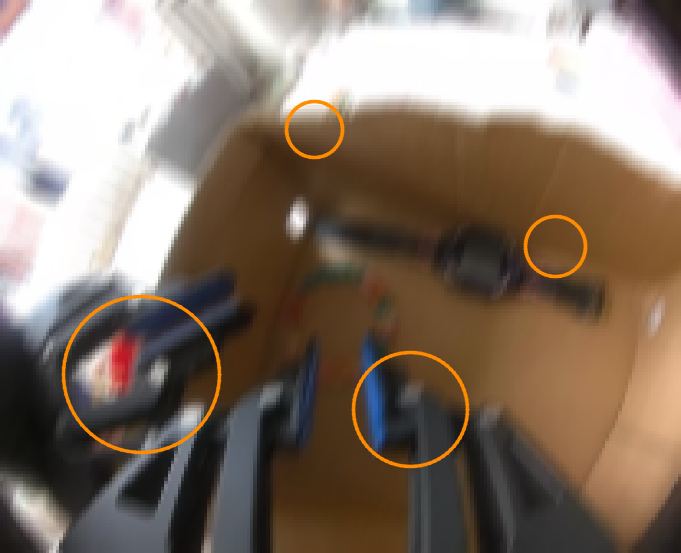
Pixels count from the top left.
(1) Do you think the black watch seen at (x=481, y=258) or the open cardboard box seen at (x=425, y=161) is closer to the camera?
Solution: open cardboard box
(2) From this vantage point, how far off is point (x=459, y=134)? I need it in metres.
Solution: 0.098
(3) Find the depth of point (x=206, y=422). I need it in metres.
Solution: 0.068
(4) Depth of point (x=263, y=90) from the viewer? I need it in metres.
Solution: 1.248
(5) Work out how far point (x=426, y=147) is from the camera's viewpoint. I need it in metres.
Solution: 0.115
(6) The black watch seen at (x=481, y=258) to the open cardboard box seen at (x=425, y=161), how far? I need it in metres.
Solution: 0.072
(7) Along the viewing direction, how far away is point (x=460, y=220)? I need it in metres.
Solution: 0.159
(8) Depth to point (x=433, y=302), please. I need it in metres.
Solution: 0.169
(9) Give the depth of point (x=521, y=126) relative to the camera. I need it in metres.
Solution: 0.077
